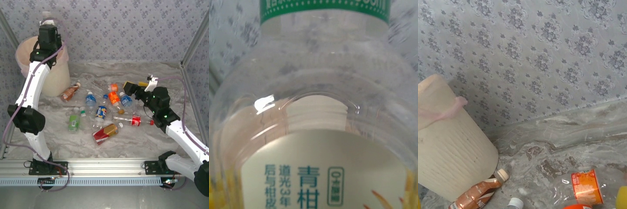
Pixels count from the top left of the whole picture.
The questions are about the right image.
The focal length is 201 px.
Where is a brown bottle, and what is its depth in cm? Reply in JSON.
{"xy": [475, 199], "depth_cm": 48.3}
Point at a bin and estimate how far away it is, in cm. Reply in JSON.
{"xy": [439, 153], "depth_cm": 45.9}
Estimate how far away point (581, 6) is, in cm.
41.3
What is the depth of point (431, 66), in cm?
70.1
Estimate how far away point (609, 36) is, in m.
0.435
